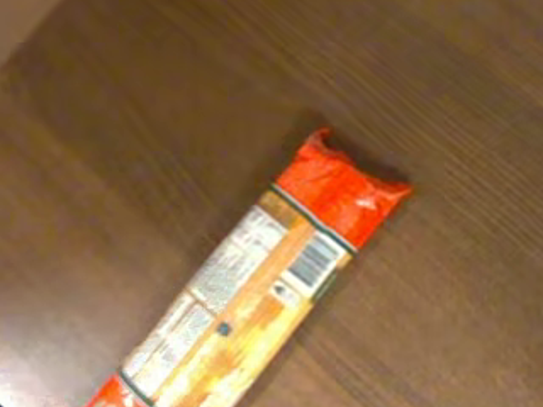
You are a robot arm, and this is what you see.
Of the pair point (540,287) and point (148,265), the one farther out is point (148,265).
In this image, the depth of point (486,314) is roughly 39.6 centimeters.
Seen from the camera, point (238,350) lies at a depth of 40.1 centimeters.
A string stretched from point (336,324) to point (445,241) would measure 10.6 centimeters.
